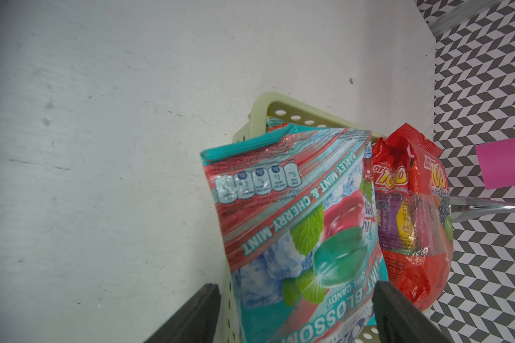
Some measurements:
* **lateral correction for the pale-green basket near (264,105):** 0.6 in to the left.
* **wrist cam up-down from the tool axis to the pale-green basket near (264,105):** 2.8 in up.
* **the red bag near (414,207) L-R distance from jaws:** 4.5 in to the right.
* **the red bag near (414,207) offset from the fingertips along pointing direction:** 3.2 in.
